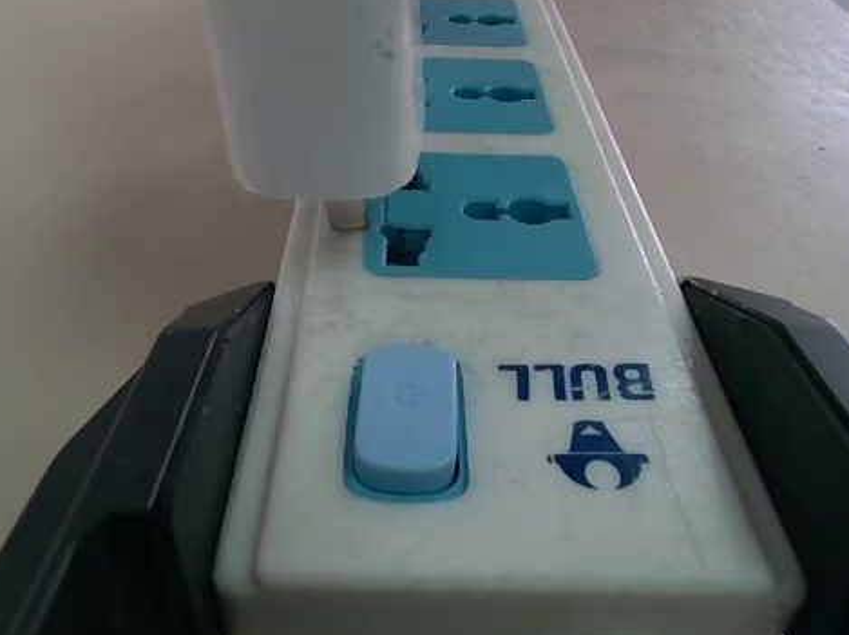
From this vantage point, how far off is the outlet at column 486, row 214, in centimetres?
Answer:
11.5 centimetres
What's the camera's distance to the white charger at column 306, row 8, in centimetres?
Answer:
6.9 centimetres
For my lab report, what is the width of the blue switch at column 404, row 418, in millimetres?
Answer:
13 millimetres
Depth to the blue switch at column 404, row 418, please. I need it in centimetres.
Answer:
7.6 centimetres
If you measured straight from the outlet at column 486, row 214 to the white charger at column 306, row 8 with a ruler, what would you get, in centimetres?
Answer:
5.4 centimetres
